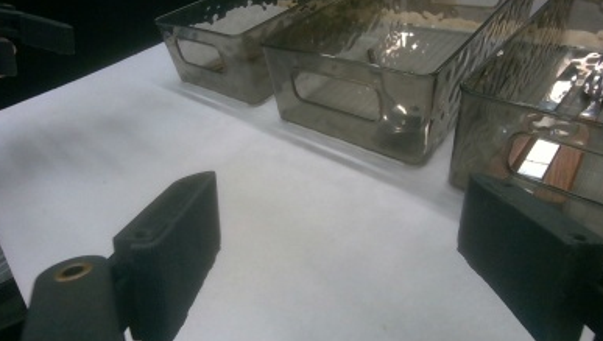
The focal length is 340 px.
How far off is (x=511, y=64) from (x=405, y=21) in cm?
24.9

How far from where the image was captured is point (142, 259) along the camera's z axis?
63 mm

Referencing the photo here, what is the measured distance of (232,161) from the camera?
0.976ft

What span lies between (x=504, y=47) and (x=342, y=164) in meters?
0.136

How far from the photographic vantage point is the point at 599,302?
0.060m

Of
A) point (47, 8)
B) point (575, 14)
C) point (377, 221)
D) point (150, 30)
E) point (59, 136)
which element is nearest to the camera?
point (377, 221)

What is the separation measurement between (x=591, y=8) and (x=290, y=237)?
0.367m

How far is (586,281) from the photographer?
62 mm

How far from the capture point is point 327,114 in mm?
281

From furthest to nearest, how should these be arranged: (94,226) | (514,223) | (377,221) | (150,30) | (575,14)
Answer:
(150,30) → (575,14) → (94,226) → (377,221) → (514,223)

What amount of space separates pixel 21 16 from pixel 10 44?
95 mm

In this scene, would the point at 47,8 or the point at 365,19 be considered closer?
the point at 365,19

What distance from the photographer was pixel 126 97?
1.397 feet

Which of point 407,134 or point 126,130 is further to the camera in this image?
point 126,130

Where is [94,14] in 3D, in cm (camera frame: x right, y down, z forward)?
(-34.1, -25.7, 55.9)

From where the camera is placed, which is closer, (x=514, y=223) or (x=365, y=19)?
(x=514, y=223)

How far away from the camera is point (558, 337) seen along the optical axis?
65 millimetres

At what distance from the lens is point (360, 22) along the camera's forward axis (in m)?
0.391

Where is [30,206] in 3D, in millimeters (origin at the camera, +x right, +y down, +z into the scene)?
(-234, 31, 295)

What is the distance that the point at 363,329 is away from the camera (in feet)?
0.577

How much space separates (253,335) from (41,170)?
0.286 meters

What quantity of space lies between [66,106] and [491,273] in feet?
1.645

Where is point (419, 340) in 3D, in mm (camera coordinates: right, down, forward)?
(59, 85, 167)
